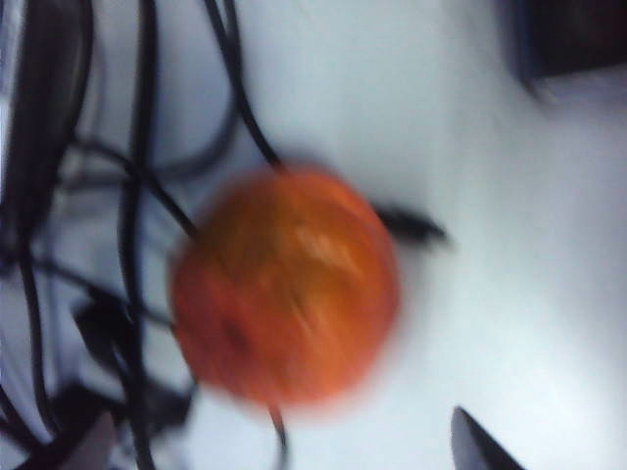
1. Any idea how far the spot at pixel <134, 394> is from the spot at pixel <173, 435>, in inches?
1.2 in
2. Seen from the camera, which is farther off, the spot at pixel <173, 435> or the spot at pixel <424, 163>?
the spot at pixel <173, 435>
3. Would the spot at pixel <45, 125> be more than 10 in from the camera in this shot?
no
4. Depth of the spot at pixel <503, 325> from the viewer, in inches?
6.8 in
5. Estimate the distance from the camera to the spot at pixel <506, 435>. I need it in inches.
7.0 in
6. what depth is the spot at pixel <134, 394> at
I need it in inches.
7.7 in
